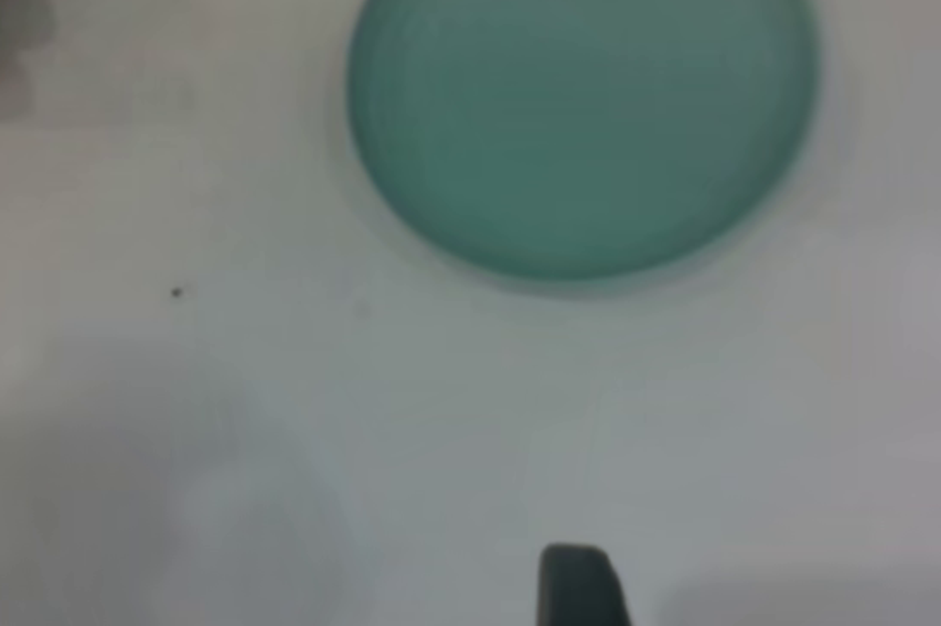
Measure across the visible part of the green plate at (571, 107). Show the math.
Physical span ≈ 19.9 cm
Edge pixels: (350, 110), (811, 110)
Apparent span = 811 − 350 = 461 px
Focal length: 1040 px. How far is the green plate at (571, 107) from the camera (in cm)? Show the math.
Depth = focal length × physical span / apparent span = 1040 × 19.9 / 461 = 44.9 cm
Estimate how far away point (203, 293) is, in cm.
49.1
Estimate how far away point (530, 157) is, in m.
0.469
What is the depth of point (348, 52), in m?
0.488
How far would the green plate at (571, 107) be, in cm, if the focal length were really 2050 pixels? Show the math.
Depth = focal length × physical span / apparent span = 2050 × 19.9 / 461 = 88.5 cm
